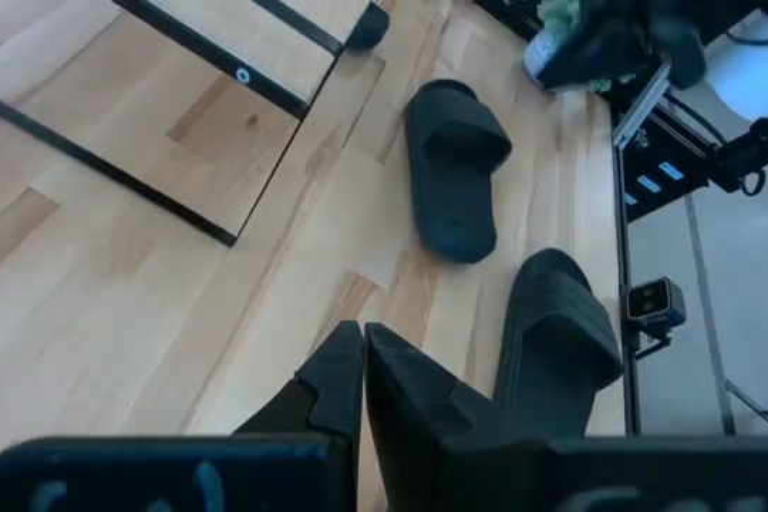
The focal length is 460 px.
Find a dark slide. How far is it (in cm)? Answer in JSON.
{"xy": [559, 349], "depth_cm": 39.8}
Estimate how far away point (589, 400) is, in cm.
39.6
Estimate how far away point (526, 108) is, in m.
0.551
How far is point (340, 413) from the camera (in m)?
0.063
